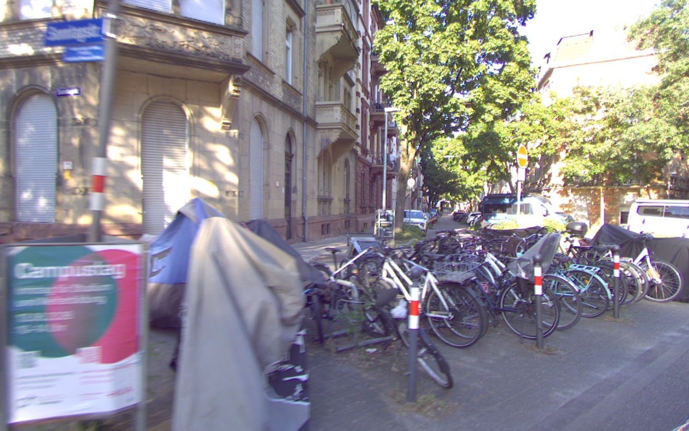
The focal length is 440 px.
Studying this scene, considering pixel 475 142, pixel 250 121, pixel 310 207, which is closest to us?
pixel 250 121

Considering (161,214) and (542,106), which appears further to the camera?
(542,106)

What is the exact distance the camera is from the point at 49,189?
9.92 m

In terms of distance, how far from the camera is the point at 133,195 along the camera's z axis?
10017mm

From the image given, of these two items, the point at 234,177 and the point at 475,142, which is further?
the point at 475,142

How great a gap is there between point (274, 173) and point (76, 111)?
575 cm

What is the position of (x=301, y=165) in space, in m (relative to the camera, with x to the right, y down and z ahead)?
(-1.60, -1.78, 16.44)

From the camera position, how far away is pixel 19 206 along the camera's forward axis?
10.1 meters

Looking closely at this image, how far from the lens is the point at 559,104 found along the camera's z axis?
119 ft

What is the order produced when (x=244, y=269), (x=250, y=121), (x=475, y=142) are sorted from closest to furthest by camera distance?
(x=244, y=269) < (x=250, y=121) < (x=475, y=142)

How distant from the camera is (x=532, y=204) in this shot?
1098 inches

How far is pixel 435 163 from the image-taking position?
242ft

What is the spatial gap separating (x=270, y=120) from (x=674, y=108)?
20961mm

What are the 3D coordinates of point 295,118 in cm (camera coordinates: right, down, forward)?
(-176, -331, 1570)

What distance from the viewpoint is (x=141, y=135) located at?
10.4m

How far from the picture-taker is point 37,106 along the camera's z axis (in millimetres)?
9931

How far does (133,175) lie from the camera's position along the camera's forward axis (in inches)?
394

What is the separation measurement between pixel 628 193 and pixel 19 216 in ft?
140

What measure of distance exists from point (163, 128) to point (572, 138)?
30.8m

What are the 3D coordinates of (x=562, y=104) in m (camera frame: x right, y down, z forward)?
(17.78, -8.75, 37.09)

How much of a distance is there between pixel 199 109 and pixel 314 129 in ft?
23.5

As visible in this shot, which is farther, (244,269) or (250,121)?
(250,121)

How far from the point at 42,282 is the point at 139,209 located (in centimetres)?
293
